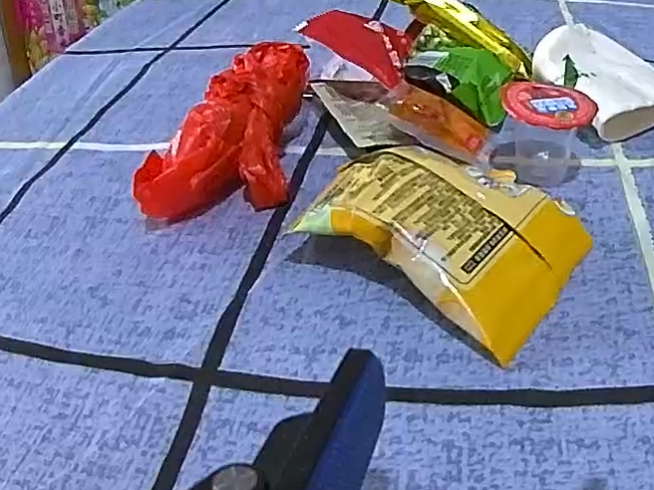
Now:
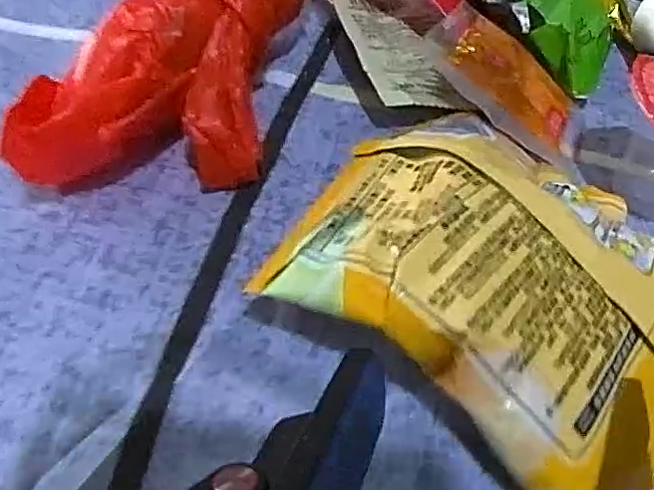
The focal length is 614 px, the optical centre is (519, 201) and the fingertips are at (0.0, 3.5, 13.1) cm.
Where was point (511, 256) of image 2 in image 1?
[418, 190]
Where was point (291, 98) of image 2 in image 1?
[303, 159]
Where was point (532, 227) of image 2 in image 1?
[433, 178]
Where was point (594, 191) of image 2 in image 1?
[494, 171]
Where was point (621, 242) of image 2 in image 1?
[500, 186]
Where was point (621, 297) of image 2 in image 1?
[494, 209]
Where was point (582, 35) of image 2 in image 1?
[489, 86]
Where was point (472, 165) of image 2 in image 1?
[398, 157]
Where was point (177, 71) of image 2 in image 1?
[231, 144]
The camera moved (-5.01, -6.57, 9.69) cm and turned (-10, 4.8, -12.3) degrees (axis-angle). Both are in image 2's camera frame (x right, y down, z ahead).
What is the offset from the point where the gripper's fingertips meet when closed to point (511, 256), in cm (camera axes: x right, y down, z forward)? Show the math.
Match in image 1: (418, 190)
Lens distortion: small
With the camera's turn undone = (418, 190) rotated by (10, -4.8, 12.3) degrees = (378, 53)
Parallax in y = 53 - 256 = -203 px
Pixels from centre = 53 - 201 = -148 px
Depth = (focal length × move down - pixels from centre × move ahead) / parallax = (614 × (-6.57) - (-148) × 9.69) / (-203) = (-4033.98 - (-1434.12)) / (-203) = -2599.86 / (-203) = 12.8 cm
Right of the camera = (x - centre x) × depth / focal length = (511 - 519) × 12.8 / 614 = -0.2 cm
Down from the camera = (y - centre y) × depth / focal length = (256 - 201) × 12.8 / 614 = 1.1 cm
Offset = (right, down, depth) - fingertips = (-0.2, 1.1, 12.8) - (0.0, 3.5, 13.1) = (-0.2, -2.4, -0.3) cm
Is that point where the fingertips would close? no
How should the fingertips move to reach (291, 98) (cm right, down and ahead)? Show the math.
Match in image 1: (303, 159)
Lens distortion: noticeable, but triangulation still works here
With the camera's turn undone = (303, 159) rotated by (10, -4.8, 12.3) degrees = (262, -8)
Parallax in y = -8 - 98 = -106 px
Pixels from centre = -8 - 201 = -209 px
Depth = (focal length × move down - pixels from centre × move ahead) / parallax = (614 × (-6.57) - (-209) × 9.69) / (-106) = (-4033.98 - (-2025.21)) / (-106) = -2008.77 / (-106) = 19.0 cm
Right of the camera ≈ -7.5 cm
Down from the camera ≈ -3.4 cm
Offset = (right, down, depth) - fingertips = (-7.5, -3.4, 19.0) - (0.0, 3.5, 13.1) = (-7.5, -6.9, 5.9) cm
Is that point where the fingertips would close? no
